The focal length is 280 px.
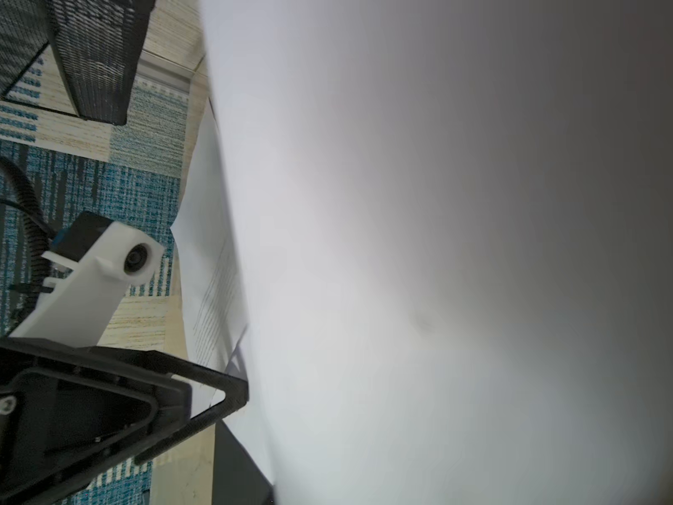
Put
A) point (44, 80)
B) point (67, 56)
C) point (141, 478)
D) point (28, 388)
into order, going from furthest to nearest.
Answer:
1. point (141, 478)
2. point (44, 80)
3. point (67, 56)
4. point (28, 388)

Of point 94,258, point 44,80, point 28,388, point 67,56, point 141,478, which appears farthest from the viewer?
point 141,478

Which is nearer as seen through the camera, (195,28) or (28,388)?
(28,388)

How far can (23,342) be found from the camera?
13.4 centimetres

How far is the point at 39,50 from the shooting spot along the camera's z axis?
0.327 metres

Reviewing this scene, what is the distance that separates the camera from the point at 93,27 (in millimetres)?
168

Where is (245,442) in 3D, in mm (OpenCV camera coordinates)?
(-63, 123, 197)

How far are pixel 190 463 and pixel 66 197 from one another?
1.383 feet

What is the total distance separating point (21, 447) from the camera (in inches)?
4.91

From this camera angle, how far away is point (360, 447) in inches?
4.51

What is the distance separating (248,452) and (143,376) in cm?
9.5

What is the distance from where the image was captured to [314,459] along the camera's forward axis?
13.6cm

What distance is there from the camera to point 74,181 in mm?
449

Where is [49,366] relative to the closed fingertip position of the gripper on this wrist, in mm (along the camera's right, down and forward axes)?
(-134, 1, 39)

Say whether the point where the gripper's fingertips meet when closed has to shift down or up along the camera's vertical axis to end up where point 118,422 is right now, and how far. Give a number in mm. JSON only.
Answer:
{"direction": "down", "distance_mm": 29}

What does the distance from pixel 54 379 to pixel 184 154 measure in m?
0.398

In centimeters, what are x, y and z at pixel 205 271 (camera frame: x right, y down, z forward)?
(-14.2, 1.9, 30.8)

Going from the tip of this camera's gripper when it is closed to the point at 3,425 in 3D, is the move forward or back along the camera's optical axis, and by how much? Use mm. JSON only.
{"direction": "forward", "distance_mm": 27}

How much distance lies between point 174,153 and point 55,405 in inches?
19.33

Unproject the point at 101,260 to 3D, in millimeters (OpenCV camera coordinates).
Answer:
(-147, 4, 177)

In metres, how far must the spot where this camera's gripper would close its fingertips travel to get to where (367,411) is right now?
0.024

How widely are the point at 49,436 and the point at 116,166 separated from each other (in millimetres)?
475

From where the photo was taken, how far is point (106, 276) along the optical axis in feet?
0.599

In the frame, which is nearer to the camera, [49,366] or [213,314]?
[49,366]

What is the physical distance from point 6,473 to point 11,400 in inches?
1.08

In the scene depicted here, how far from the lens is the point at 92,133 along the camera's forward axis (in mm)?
455

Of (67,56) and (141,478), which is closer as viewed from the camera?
(67,56)
